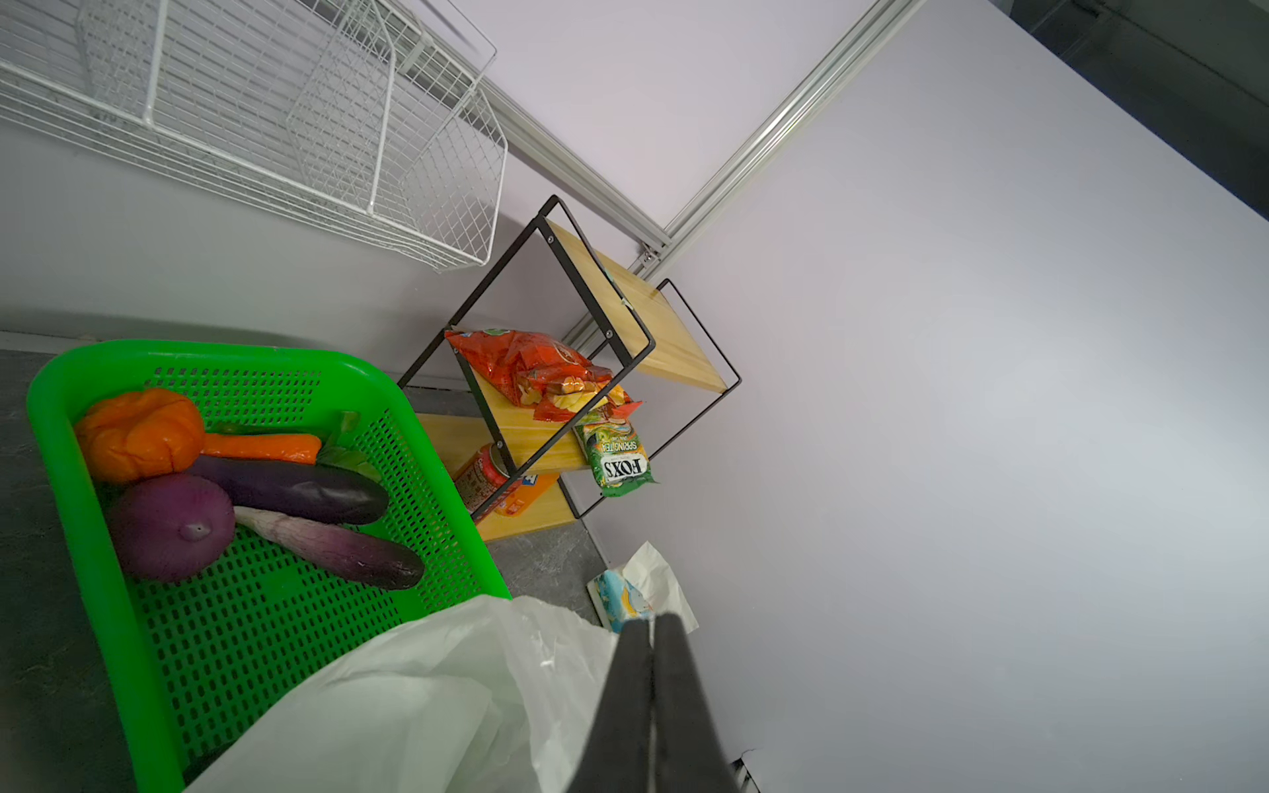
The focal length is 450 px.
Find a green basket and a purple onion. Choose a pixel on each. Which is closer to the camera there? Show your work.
Green basket: pixel (131, 618), depth: about 26.1 cm
Purple onion: pixel (172, 526), depth: about 32.4 cm
Comparison: 26.1 < 32.4
Closer to the camera: green basket
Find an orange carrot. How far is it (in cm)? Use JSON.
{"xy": [262, 447], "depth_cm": 42.8}
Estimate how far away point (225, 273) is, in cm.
45.5
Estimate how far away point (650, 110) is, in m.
0.58
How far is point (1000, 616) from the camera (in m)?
0.59
